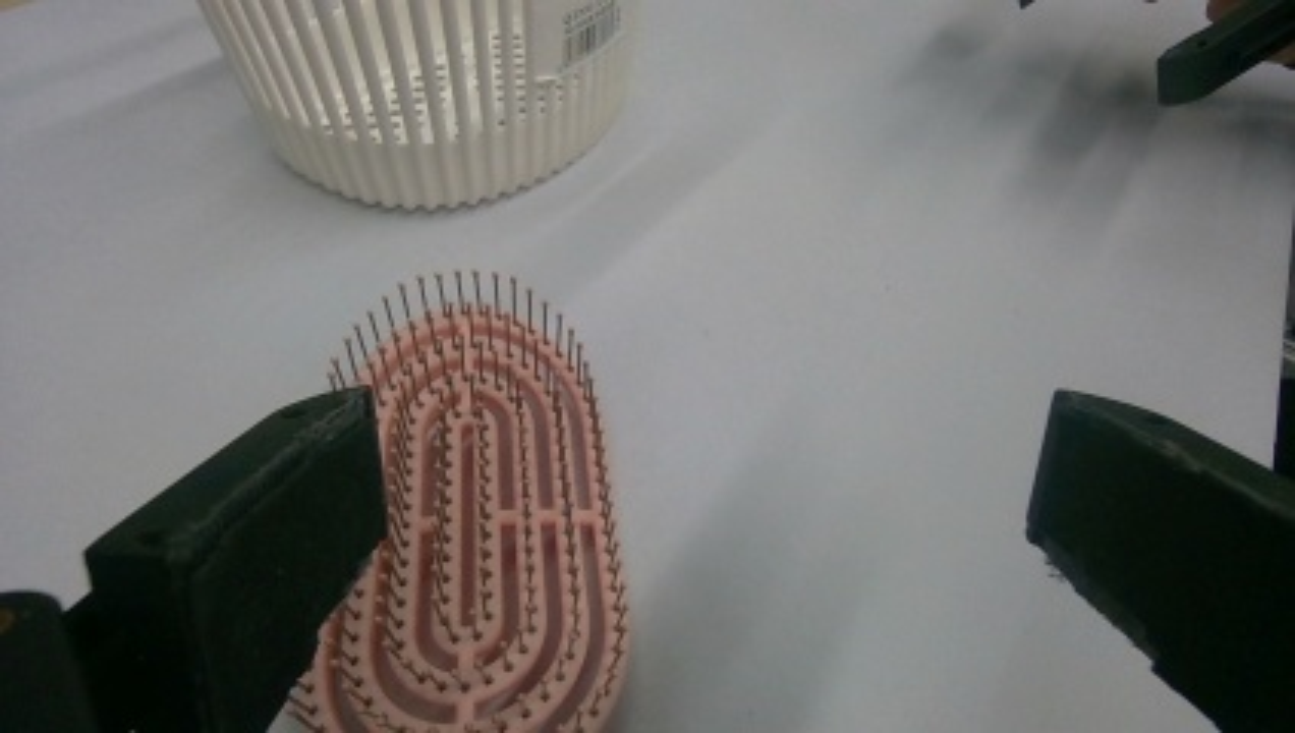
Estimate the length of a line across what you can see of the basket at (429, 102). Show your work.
True size ~ 12.5 cm
Opposite edges: (251, 103), (618, 103)
Size in the image = 618 - 251 = 367 px
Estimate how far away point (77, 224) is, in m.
0.217
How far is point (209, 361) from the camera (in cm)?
19.3
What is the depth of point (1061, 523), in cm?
8.6
